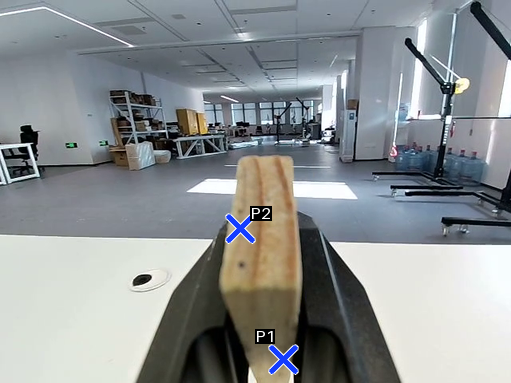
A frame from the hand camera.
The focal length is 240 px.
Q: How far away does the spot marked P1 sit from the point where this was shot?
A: about 6.8 centimeters
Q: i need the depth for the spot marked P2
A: about 6.5 centimeters
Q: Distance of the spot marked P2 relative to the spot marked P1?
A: about 3.9 centimeters
